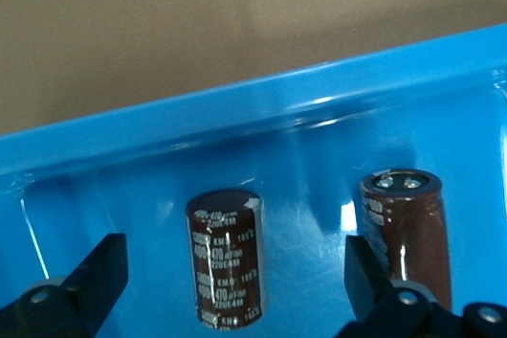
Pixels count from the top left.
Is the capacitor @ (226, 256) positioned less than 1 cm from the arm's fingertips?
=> no
